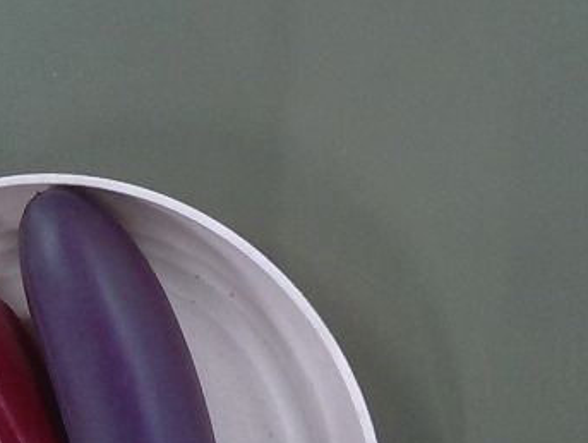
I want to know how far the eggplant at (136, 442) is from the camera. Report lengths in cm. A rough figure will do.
about 21 centimeters
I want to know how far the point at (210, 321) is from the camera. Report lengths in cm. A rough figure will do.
about 25 centimeters
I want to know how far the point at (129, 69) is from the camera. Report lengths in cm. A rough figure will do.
about 26 centimeters
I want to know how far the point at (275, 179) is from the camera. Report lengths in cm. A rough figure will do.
about 26 centimeters
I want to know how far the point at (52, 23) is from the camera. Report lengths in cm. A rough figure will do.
about 27 centimeters
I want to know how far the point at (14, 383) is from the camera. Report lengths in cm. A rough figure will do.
about 22 centimeters
